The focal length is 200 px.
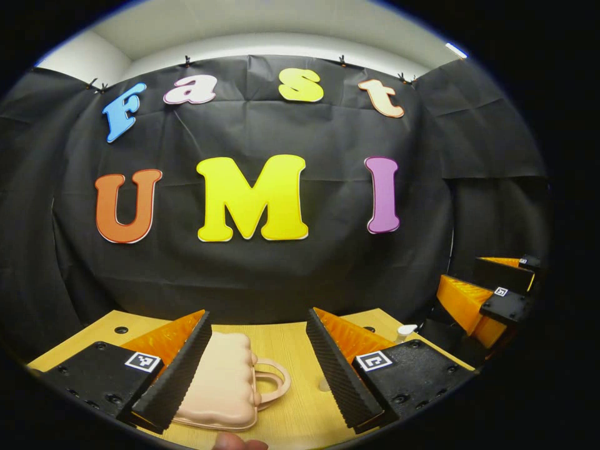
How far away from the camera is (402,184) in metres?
0.697

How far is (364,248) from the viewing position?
675 mm

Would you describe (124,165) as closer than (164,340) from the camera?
No

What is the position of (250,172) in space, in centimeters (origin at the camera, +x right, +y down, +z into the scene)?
(-15.0, -19.1, 59.7)

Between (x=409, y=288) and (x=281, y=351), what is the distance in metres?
0.587

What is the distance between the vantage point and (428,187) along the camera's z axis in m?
0.714

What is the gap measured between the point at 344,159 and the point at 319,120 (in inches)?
7.82

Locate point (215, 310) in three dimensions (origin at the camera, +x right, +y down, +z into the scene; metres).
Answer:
(-0.270, 0.328, 0.565)

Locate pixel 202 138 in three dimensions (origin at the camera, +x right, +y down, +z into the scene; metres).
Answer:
(-0.319, -0.343, 0.565)

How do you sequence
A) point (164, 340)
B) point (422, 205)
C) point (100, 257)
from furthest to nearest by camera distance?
point (422, 205) → point (100, 257) → point (164, 340)

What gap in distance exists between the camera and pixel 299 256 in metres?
0.620

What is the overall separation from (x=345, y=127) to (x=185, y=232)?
0.717 m

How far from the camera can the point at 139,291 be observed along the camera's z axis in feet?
1.643

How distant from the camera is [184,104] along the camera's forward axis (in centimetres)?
54.3

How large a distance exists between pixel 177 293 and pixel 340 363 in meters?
0.657

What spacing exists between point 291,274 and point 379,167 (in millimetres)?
526

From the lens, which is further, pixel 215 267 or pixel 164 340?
pixel 215 267

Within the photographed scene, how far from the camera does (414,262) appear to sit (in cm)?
71.6

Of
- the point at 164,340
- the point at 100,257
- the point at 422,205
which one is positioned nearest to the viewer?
the point at 164,340

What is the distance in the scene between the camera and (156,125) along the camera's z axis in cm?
52.3

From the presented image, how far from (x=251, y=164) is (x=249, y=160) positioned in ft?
0.061

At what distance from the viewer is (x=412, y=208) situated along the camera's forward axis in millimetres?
707

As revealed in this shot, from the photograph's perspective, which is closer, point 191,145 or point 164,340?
point 164,340
